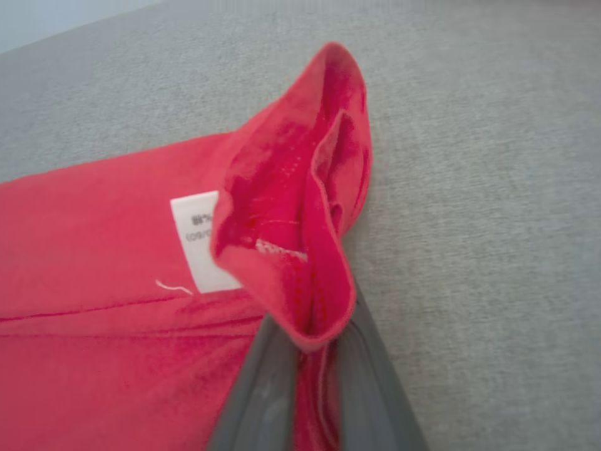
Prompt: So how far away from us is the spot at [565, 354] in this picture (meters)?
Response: 0.085 m

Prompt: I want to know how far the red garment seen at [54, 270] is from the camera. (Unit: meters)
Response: 0.137 m

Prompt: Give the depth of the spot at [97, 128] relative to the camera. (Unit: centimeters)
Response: 19.2 cm

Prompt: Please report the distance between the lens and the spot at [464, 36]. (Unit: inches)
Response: 6.7 in

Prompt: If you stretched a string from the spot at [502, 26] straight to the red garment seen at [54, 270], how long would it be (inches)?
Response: 10.2 in

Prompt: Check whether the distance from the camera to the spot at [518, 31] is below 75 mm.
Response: no

